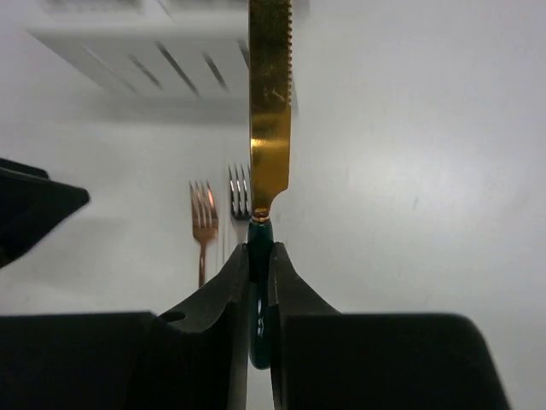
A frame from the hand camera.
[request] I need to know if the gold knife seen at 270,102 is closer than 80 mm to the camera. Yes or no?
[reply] no
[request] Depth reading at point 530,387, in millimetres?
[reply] 277
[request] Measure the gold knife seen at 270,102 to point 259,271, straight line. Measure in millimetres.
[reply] 55
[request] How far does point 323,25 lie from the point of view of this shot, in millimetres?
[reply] 326
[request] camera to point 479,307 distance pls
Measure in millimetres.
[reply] 288
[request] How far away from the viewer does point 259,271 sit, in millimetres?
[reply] 108
